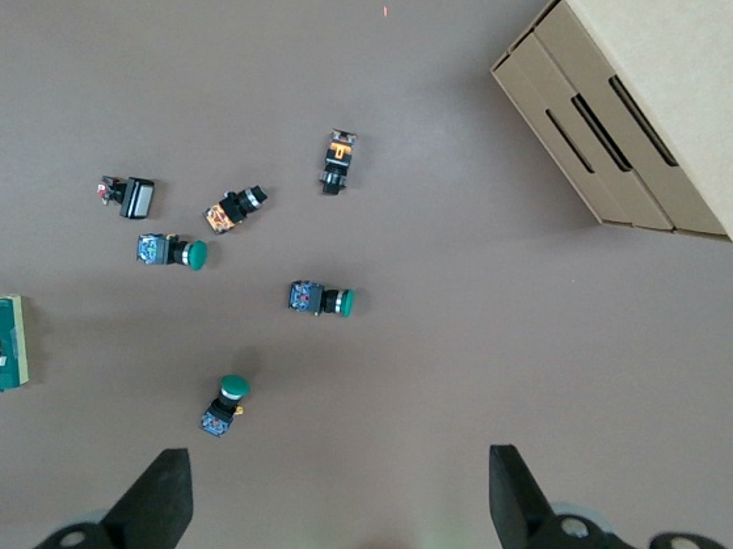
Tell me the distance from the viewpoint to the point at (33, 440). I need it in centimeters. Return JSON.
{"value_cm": 71.4}
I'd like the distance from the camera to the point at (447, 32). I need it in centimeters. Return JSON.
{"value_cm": 61.4}
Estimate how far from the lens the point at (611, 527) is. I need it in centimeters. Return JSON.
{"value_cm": 72.0}
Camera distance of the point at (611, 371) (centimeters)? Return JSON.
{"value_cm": 68.1}
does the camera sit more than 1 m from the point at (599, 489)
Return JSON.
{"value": false}
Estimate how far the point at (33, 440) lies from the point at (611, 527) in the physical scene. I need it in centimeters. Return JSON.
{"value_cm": 83.0}
